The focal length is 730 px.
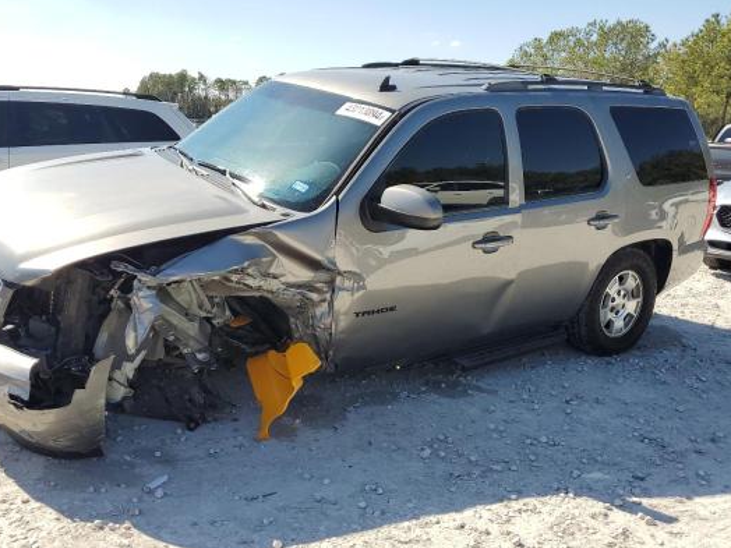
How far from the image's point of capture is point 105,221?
3.39 meters

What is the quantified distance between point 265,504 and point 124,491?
66cm

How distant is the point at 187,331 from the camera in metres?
3.62

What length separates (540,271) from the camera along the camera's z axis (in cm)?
478

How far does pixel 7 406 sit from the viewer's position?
3.12 meters

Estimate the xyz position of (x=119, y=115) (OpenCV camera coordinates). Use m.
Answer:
(-2.69, -1.73, 7.88)

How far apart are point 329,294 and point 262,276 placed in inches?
16.2

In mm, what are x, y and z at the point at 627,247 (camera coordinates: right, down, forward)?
(1904, -193, 5383)

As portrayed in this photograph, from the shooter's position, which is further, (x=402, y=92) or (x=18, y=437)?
(x=402, y=92)

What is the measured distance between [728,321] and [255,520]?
525cm

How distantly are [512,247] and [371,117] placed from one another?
3.93 ft

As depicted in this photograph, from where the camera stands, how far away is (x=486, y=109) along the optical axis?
447 cm

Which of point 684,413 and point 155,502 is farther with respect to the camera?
point 684,413

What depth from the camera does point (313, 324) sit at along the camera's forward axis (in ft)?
12.7

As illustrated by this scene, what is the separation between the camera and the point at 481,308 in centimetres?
456

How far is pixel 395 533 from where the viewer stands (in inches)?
127

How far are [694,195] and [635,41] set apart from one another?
5247cm

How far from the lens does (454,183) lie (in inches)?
168

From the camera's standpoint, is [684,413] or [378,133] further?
[684,413]

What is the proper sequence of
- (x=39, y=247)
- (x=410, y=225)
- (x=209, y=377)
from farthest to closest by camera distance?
(x=209, y=377)
(x=410, y=225)
(x=39, y=247)

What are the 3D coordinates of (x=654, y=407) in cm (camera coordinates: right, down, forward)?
(187, 87, 478)

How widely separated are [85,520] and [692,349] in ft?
15.5

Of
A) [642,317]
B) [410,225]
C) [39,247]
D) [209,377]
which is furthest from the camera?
[642,317]
